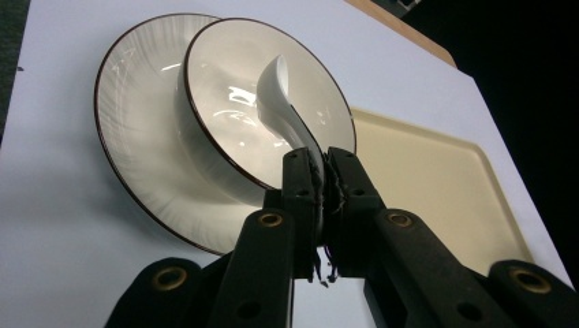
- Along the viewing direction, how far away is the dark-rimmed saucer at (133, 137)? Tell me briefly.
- 170 millimeters.
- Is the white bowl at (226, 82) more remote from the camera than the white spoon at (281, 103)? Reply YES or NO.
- YES
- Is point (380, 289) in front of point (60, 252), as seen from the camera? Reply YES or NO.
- YES
